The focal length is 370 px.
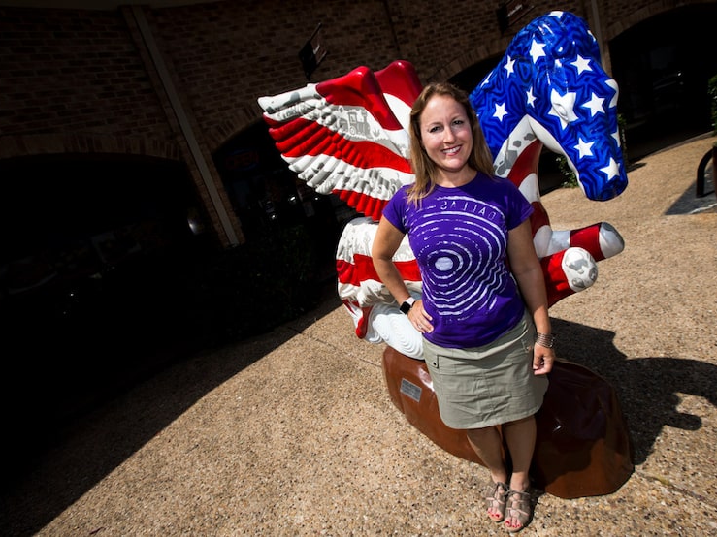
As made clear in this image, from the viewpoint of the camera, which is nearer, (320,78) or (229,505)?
(229,505)

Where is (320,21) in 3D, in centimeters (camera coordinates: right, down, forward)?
(-59, -396, 595)

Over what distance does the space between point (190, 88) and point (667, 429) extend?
637 cm

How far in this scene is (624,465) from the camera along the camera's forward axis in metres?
1.69

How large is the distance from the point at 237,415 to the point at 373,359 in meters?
1.33

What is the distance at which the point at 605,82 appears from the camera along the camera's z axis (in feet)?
4.37

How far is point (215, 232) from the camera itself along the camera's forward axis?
5777 millimetres

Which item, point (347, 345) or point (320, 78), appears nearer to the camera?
point (347, 345)

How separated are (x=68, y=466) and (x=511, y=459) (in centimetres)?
388

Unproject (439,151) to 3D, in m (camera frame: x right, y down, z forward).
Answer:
(0.29, -0.42, 1.31)

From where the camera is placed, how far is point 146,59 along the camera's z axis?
5.09 meters

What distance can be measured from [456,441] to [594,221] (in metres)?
4.64

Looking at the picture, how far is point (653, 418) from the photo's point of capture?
1971mm

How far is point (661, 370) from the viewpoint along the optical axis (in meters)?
2.27

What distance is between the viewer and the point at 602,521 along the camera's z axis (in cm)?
158

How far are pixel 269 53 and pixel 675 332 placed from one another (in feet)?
20.1

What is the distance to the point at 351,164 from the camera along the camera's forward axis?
6.48 ft

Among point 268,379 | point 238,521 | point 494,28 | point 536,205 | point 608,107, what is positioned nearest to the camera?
point 608,107

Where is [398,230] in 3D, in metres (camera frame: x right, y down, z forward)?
(0.17, -0.16, 1.50)

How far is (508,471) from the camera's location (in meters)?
1.87

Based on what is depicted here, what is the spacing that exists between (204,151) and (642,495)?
5.96m

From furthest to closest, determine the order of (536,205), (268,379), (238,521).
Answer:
(268,379), (238,521), (536,205)

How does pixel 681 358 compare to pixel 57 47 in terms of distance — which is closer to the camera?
pixel 681 358
